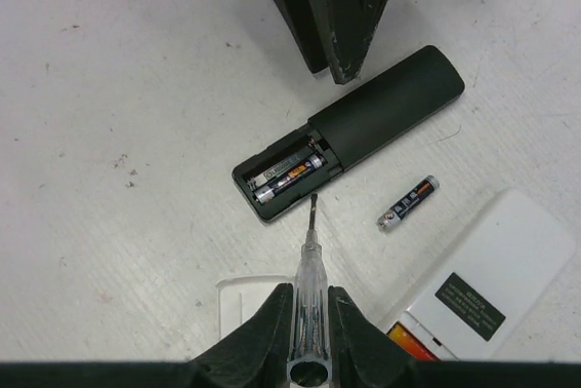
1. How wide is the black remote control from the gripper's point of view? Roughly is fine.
4 cm
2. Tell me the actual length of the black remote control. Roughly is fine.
15 cm
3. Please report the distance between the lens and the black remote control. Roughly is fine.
24 cm
